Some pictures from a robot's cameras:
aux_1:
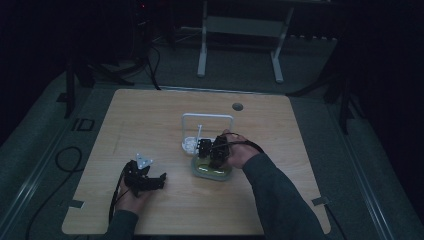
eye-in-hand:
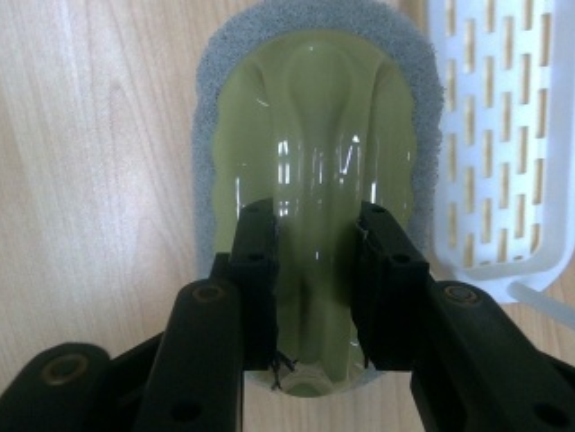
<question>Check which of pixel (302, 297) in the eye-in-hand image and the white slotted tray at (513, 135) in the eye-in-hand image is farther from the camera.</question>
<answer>The white slotted tray at (513, 135) in the eye-in-hand image.</answer>
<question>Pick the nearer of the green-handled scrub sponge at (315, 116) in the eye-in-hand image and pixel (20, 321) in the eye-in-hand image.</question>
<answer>The green-handled scrub sponge at (315, 116) in the eye-in-hand image.</answer>
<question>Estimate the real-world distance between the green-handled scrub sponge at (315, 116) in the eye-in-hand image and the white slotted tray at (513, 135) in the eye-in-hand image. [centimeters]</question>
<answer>13.7 centimetres.</answer>
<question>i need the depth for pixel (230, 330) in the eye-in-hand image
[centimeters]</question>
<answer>6.2 centimetres.</answer>
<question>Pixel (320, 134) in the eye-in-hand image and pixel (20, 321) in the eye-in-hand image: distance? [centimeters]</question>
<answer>17.5 centimetres.</answer>
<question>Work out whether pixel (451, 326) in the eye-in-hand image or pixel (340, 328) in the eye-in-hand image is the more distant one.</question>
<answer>Pixel (340, 328) in the eye-in-hand image.</answer>
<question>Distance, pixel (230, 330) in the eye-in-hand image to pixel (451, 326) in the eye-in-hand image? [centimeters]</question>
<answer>3.6 centimetres.</answer>
